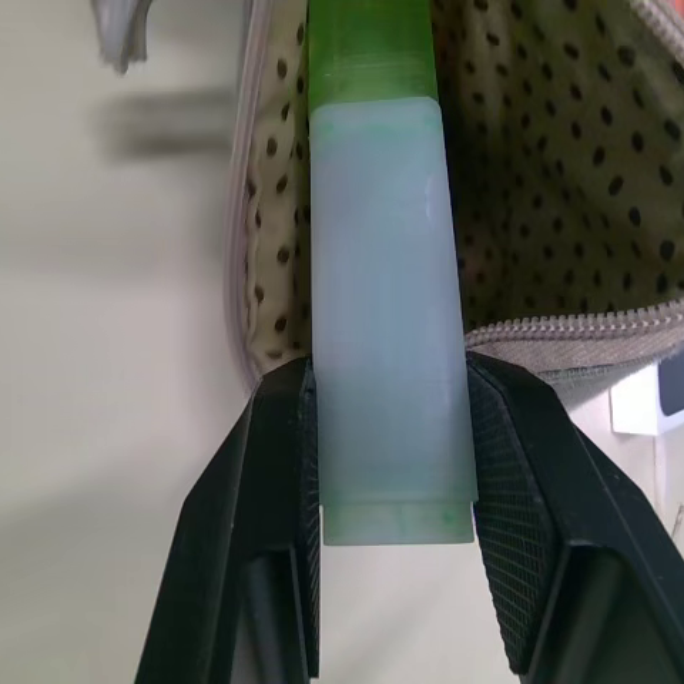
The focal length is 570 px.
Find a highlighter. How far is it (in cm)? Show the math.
Position in the image: (385, 328)
Edges: (312, 275), (456, 268)
Size in the image = √((456 − 312)² + (275 − 268)²) = 144 px
Physical size ≈ 2.4 cm
Depth = focal length × physical size ÷ size in the image = 570 × 2.4 ÷ 144 = 9.5 cm
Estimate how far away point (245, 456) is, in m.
0.069
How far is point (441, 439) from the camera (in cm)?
8.5
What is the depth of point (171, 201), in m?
0.149
